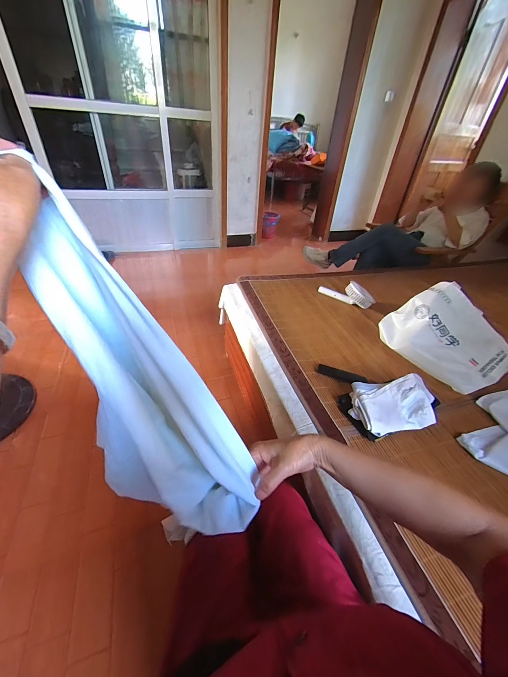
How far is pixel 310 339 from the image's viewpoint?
100.4 centimetres

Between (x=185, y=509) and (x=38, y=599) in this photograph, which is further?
(x=38, y=599)

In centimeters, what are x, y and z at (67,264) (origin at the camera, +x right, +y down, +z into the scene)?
(-21.8, -8.6, 32.1)

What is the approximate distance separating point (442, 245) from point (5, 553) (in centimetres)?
243.0

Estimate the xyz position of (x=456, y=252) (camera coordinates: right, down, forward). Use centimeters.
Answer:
(127.3, -54.1, 173.0)

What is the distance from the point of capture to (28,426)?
45.58 inches

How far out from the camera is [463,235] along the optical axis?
5.411 ft

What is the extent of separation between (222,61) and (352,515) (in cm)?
287.9

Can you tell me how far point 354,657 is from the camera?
22.1cm

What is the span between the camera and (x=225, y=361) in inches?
60.68

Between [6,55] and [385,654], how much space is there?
303.4 cm

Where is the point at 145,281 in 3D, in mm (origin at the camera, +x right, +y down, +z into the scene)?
(-962, -504, 2439)

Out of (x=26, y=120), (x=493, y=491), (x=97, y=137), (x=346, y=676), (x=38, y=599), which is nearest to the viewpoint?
(x=346, y=676)

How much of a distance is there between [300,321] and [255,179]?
205.8 cm

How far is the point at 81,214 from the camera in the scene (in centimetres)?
222.4

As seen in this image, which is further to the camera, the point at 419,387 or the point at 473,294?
the point at 473,294

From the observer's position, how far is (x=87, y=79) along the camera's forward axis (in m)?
1.950

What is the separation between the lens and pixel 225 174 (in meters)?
2.540

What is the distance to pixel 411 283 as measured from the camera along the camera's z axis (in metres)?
1.383

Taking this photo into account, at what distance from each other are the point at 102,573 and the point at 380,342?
1.153 m

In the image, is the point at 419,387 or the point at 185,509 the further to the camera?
the point at 419,387

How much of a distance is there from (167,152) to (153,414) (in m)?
2.646

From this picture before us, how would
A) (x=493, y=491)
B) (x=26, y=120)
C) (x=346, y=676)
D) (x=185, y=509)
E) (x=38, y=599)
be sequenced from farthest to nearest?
1. (x=26, y=120)
2. (x=38, y=599)
3. (x=493, y=491)
4. (x=185, y=509)
5. (x=346, y=676)
